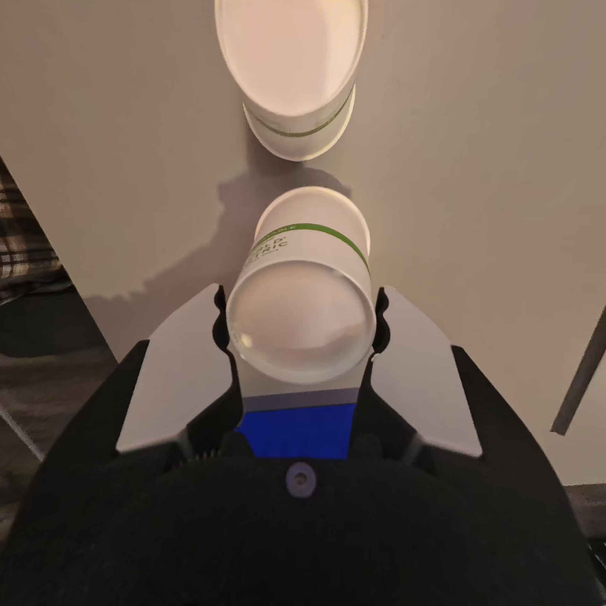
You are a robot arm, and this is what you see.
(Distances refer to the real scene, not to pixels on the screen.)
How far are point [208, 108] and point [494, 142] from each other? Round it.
9 inches

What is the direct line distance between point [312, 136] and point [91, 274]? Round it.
11 inches

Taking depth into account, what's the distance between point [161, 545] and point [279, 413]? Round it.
13 inches

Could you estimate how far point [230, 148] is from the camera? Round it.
9 inches

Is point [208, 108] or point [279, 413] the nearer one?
Point [208, 108]

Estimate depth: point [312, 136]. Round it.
6 inches

